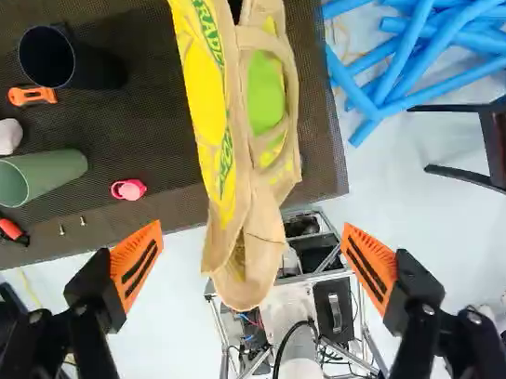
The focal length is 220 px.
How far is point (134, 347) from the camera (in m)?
1.552
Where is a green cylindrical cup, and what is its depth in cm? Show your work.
Location: (53, 176)
Endpoints: (31, 153), (39, 197)
Size in the image = sqrt((39 - 31)^2 + (197 - 153)^2) = 45 px
Real size: about 8.3 cm
Distance = focal length * real size / size in the image = 220 * 8.3 / 45 = 40.6 cm
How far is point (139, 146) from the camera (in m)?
0.525
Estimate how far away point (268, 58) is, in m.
0.398
